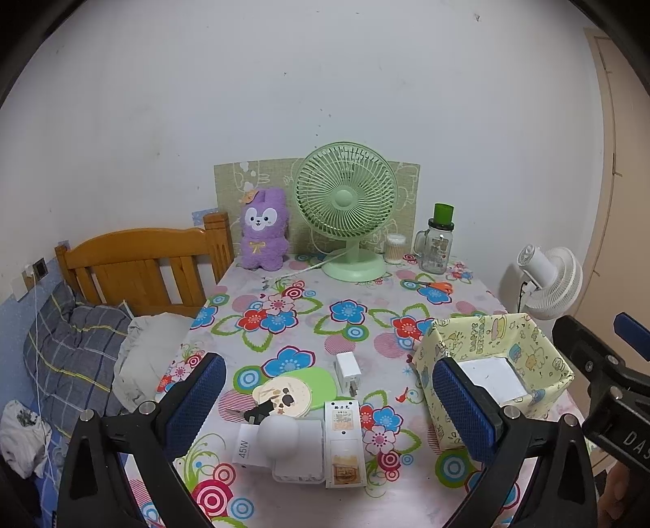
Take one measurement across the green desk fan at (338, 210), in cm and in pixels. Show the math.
True size: about 20.1 cm
Opposite edges: (296, 204), (389, 218)
Size in pixels = sqrt((389 - 296)^2 + (218 - 204)^2) = 94 px
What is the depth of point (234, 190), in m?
0.653
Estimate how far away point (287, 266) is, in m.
0.677
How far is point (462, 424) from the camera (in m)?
0.075
